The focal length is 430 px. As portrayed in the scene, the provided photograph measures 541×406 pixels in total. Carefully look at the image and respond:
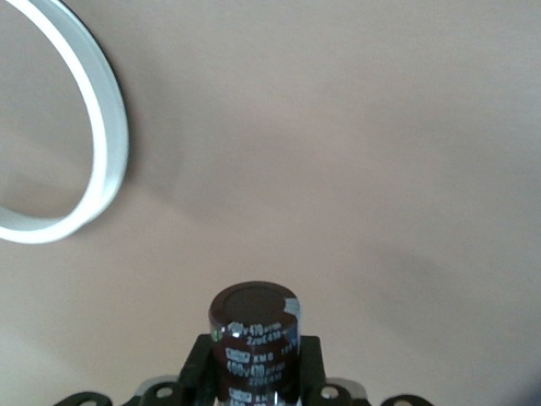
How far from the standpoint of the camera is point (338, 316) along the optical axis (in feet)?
0.91

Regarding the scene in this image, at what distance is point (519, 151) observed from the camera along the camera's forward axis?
8.28 inches

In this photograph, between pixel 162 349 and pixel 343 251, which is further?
pixel 162 349

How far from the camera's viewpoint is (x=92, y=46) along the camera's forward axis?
241 millimetres

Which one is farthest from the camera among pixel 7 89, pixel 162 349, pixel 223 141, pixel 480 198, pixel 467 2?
pixel 162 349

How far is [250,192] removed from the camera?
0.26 m

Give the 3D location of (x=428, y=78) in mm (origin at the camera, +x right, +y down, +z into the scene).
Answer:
(78, -62, 209)

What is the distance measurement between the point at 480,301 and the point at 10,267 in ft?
1.12

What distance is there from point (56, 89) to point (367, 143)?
0.626 feet

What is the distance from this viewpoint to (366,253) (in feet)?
0.83

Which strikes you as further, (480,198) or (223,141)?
(223,141)

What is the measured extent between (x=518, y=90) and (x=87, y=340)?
1.140ft

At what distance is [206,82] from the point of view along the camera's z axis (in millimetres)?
238

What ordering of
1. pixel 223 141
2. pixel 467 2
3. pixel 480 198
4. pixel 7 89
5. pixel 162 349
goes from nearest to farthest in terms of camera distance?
pixel 467 2
pixel 480 198
pixel 223 141
pixel 7 89
pixel 162 349

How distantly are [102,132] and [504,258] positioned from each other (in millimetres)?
236

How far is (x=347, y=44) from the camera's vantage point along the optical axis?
21.2cm

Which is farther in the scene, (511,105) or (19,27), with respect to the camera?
(19,27)

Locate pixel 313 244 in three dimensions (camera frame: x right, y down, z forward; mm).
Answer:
(27, 26, 260)

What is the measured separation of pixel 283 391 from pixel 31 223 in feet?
0.79

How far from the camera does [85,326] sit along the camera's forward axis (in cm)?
33.9

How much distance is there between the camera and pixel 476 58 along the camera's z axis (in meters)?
0.20

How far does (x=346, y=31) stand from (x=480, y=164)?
3.82 inches

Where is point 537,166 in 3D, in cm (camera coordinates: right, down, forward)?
(13.6, -1.8, 21.1)
